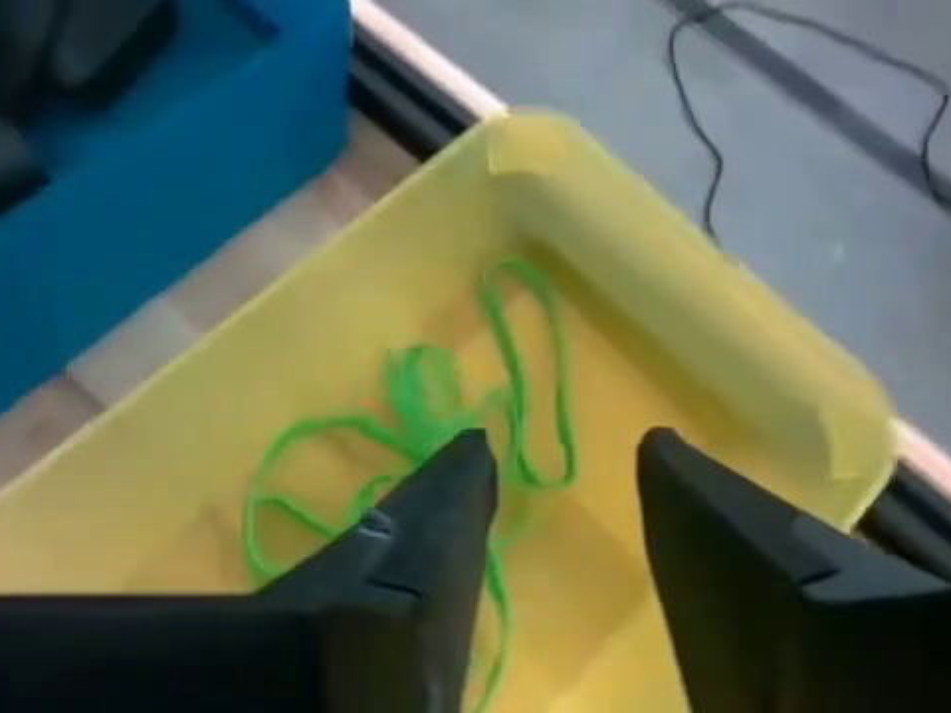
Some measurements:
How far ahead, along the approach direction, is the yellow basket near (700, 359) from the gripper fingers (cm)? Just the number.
7.9

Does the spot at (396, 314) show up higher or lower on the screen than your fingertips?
higher

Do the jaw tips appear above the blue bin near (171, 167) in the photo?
no

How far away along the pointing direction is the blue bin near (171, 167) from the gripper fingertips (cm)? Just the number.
7.8

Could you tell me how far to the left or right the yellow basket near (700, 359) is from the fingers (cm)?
4.3 to the right

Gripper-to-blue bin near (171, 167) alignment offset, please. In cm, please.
10.0 to the left, then 4.2 up

